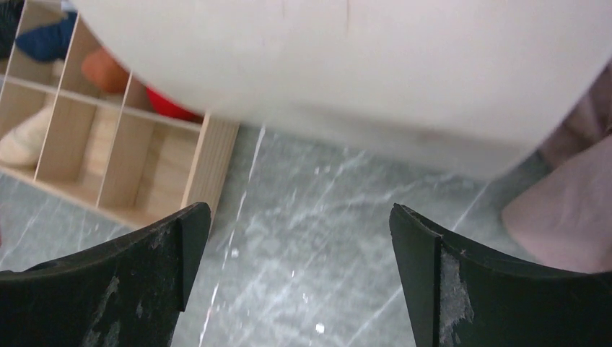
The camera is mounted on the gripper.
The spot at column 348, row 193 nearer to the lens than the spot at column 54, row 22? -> yes
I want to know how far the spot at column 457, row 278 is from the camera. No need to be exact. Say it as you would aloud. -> eighty-one millimetres
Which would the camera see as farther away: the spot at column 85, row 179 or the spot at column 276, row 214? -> the spot at column 85, row 179
